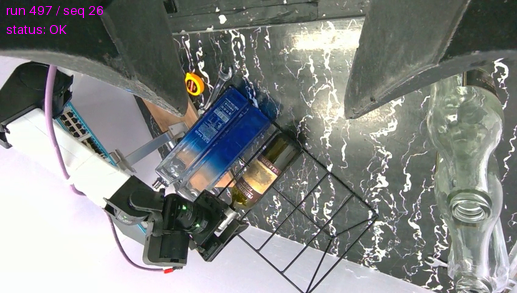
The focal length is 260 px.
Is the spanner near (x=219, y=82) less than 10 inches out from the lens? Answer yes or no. No
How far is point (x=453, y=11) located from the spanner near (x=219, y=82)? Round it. About 26 inches
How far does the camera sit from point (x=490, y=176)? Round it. About 14 inches
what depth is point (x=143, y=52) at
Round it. About 4 inches
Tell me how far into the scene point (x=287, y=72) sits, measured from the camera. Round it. About 23 inches
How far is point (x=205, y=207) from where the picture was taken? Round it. About 22 inches
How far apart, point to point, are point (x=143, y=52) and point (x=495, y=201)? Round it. About 17 inches
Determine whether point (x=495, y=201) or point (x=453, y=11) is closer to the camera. Point (x=453, y=11)
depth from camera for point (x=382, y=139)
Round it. About 22 inches
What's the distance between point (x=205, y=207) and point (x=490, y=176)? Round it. About 19 inches
